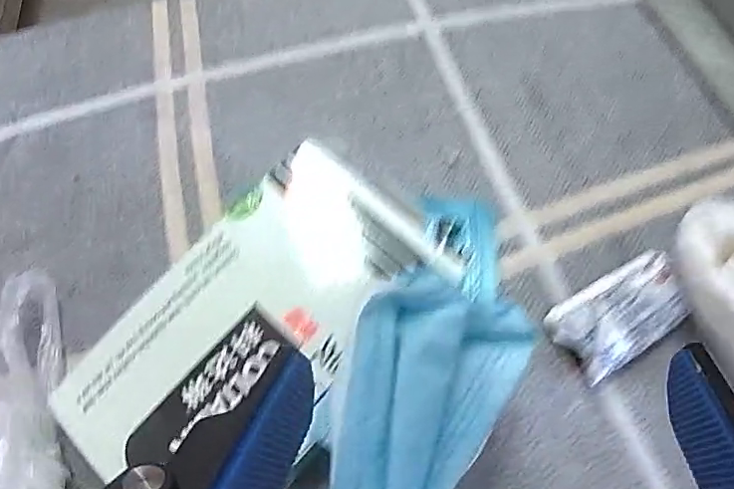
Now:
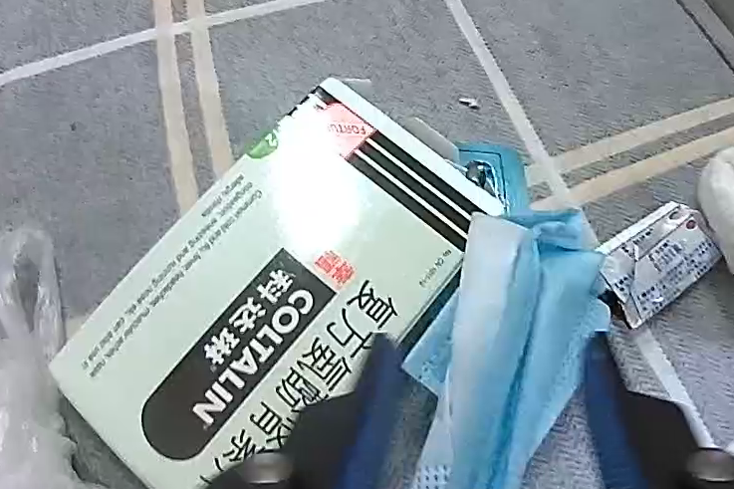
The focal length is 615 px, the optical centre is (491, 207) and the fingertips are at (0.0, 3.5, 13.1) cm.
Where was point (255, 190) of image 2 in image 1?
[233, 248]
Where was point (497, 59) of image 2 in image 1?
[481, 112]
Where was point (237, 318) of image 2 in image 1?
[212, 366]
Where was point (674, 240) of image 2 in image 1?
[643, 294]
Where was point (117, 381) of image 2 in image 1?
[105, 417]
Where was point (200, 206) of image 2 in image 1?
[185, 261]
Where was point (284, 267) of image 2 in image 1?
[256, 321]
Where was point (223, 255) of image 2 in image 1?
[203, 308]
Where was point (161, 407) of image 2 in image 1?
[143, 442]
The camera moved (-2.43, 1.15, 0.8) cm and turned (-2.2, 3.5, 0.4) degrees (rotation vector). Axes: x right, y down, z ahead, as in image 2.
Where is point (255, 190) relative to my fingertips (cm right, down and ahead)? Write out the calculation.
Match in image 1: (233, 248)
Lens distortion: too large to triangulate
Estimated depth ~ 16.6 cm
Right of the camera ~ -6.7 cm
Down from the camera ~ -0.5 cm
From the fingertips = (right, down, depth) - fingertips = (-6.7, -0.5, 16.6) - (0.0, 3.5, 13.1) = (-6.7, -4.0, 3.5) cm
Between the fingers? no
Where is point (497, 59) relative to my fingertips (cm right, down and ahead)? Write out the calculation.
Match in image 1: (481, 112)
Lens distortion: small
Without the rotation = (481, 112) rotated by (2.2, -3.5, -0.4) degrees = (442, 88)
Disparity in x = 442 - 497 = -55 px
Pixels from centre = 442 - 491 = -49 px
Depth = (focal length * move right - pixels from centre * move ahead) / disparity = (615 * (-2.43) - (-49) * 0.8) / (-55) = (-1494.45 - (-39.2)) / (-55) = -1455.25 / (-55) = 26.5 cm
Right of the camera ~ 0.3 cm
Down from the camera ~ -6.5 cm
From the fingertips = (right, down, depth) - fingertips = (0.3, -6.5, 26.5) - (0.0, 3.5, 13.1) = (0.3, -10.0, 13.4) cm
Between the fingers? no
